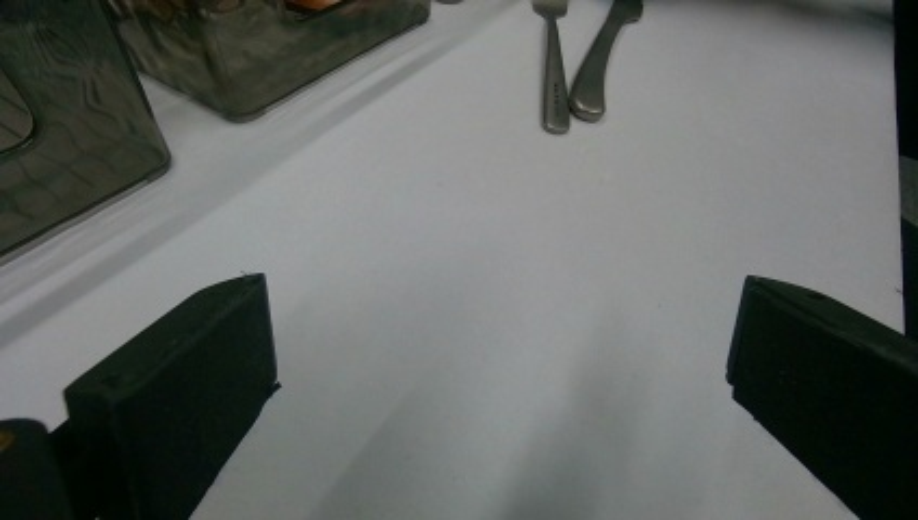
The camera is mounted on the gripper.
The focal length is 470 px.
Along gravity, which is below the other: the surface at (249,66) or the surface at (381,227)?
The surface at (381,227)
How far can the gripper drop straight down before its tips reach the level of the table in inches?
1.5 in
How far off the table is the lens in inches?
5.1 in
